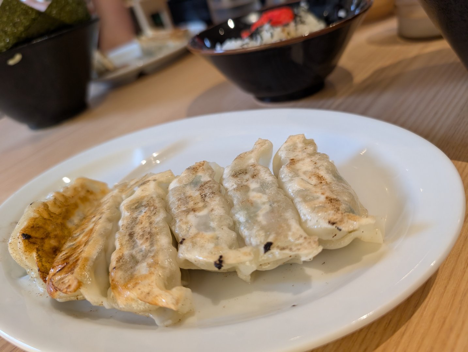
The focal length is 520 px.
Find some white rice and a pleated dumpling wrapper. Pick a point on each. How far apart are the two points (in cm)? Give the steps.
White rice: at (276, 32), depth ≈ 38.8 cm
Pleated dumpling wrapper: at (148, 256), depth ≈ 23.7 cm
Gap in the image plane ≈ 16.1 cm
Depth gap = 38.8 - 23.7 = 15.1 cm
Total distance = √(gap in the image plane² + depth gap²) = √(16.1² + 15.1²) = 22.1 cm
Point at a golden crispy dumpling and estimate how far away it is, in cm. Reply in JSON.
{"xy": [52, 225], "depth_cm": 28.1}
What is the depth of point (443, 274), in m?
0.22
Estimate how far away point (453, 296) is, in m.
0.22
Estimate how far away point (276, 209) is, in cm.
24.3
